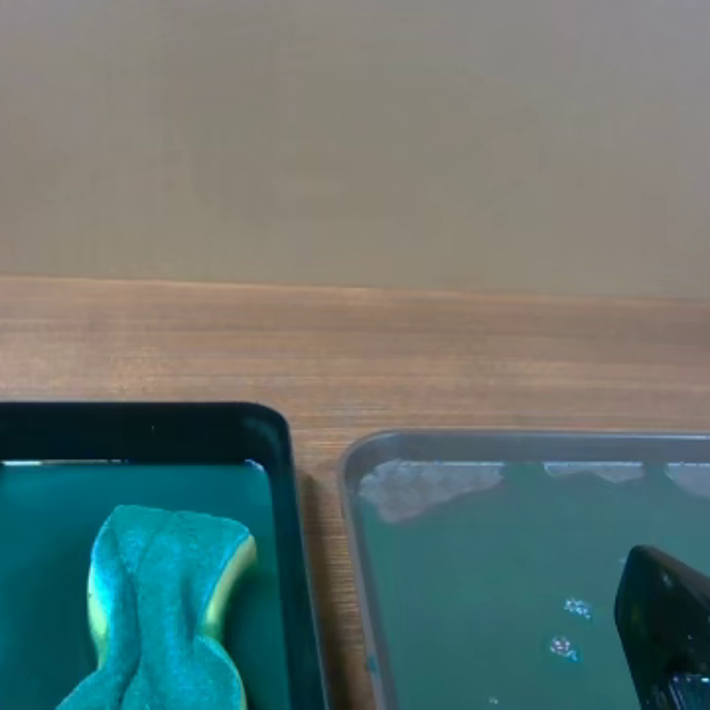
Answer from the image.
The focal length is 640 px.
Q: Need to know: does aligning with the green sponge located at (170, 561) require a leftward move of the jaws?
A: yes
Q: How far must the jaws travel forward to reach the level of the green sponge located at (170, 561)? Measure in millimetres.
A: 136 mm
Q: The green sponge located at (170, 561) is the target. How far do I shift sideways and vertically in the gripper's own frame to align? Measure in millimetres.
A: 56 mm to the left, then 126 mm down
